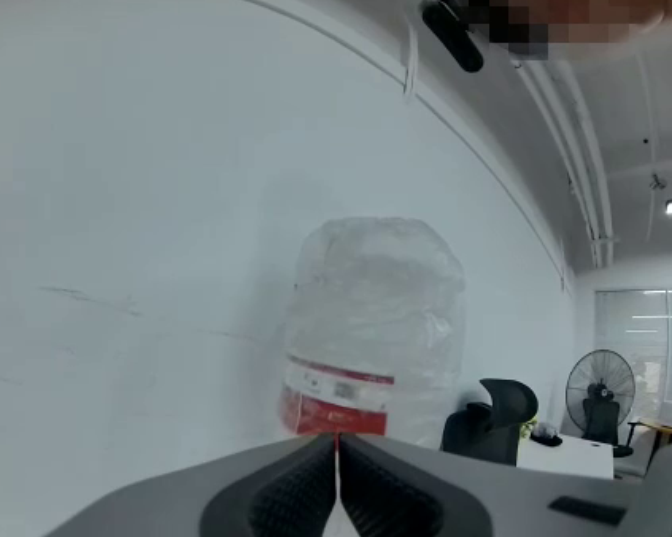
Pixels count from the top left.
the spot at pixel x=328, y=150 distance from viewpoint	54.9 centimetres
the spot at pixel x=247, y=288 depth (from camera)	39.1 centimetres
depth excess of the spot at pixel x=261, y=107 over the spot at pixel x=332, y=305	22.6 centimetres
viewer distance to the bottle at pixel x=370, y=328	23.9 centimetres
the spot at pixel x=369, y=278 vs the spot at pixel x=507, y=277 nearer	the spot at pixel x=369, y=278
the spot at pixel x=517, y=328 depth (from camera)	102.5 centimetres
